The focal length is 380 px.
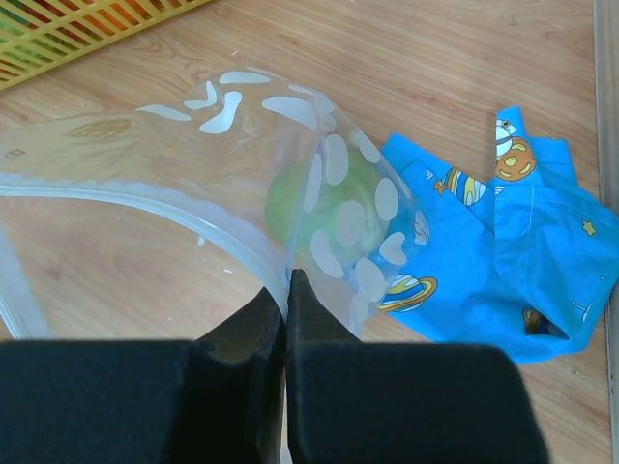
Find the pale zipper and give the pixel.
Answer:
(194, 222)

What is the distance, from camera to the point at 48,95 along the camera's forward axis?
41.8cm

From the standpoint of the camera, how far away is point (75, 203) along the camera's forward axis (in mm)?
407

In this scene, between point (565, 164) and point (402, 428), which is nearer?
point (402, 428)

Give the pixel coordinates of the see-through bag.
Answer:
(291, 145)

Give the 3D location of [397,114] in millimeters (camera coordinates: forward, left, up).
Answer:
(349, -85, 107)

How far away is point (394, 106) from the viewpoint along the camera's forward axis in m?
0.35

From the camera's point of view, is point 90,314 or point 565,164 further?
point 90,314

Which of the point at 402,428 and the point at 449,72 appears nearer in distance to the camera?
the point at 402,428

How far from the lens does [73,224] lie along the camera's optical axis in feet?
1.33

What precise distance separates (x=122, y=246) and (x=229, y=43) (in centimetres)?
23.8

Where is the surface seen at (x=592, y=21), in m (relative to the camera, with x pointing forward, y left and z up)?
(0.322, -0.247, 0.180)

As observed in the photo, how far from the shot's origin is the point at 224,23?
0.38 m

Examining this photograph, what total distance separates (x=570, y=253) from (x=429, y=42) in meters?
0.22

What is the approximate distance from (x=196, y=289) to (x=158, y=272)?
46 millimetres

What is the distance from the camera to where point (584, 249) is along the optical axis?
27.0 centimetres

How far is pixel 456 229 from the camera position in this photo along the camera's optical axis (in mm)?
329

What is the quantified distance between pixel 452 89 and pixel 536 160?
101 millimetres

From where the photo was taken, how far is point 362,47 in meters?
0.36
